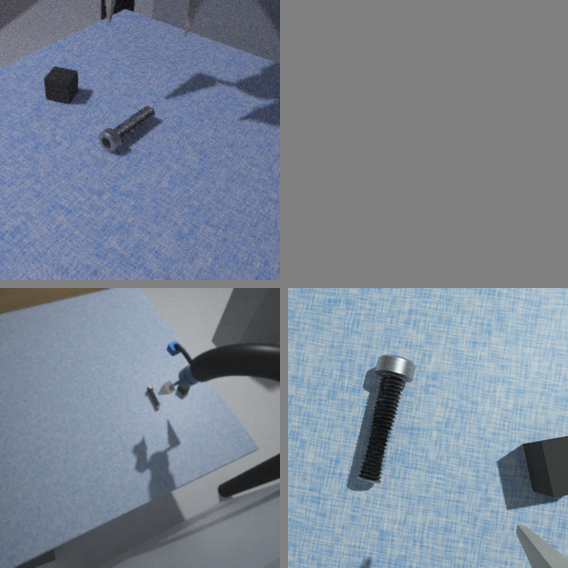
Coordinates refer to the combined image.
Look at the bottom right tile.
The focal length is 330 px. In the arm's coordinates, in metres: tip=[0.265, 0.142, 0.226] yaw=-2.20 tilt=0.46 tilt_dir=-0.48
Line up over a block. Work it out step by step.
Block: pixel (553, 465)
Where the gripper would land: (399, 494)
Error right in the image ≈ 0.108 m
Error up in the image ≈ 0.023 m
Image right, in the arm's axes = (cos(yaw), sin(yaw)) = (cos(-2.20), sin(-2.20)) = (-0.589, -0.808)
Image up, in the arm's axes = (-sin(yaw), cos(yaw)) = (0.808, -0.589)
Move = error right · image right + error up · image up = 0.108 · (-0.589, -0.808) + 0.023 · (0.808, -0.589) = (-0.045, -0.101) m
New position = tip + move = (0.265, 0.142) + (-0.045, -0.101) = (0.220, 0.041) m
Distance to move = √((-0.045)² + (-0.101)²) = 0.111 m
Lined up already (within 0.02 m)? 0.111 ≥ 0.02, so no
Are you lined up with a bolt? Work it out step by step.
Bolt: pixel (384, 412)
Where the gripper would land: (399, 494)
Error right in the image ≈ -0.010 m
Error up in the image ≈ 0.065 m
Image right, in the arm's axes = (cos(yaw), sin(yaw)) = (cos(-2.20), sin(-2.20)) = (-0.589, -0.808)
Image up, in the arm's axes = (-sin(yaw), cos(yaw)) = (0.808, -0.589)
Move = error right · image right + error up · image up = -0.010 · (-0.589, -0.808) + 0.065 · (0.808, -0.589) = (0.058, -0.030) m
New position = tip + move = (0.265, 0.142) + (0.058, -0.030) = (0.323, 0.112) m
Distance to move = √(0.058² + (-0.030)²) = 0.065 m
Lined up (within 0.02 m)? 0.065 ≥ 0.02, so no
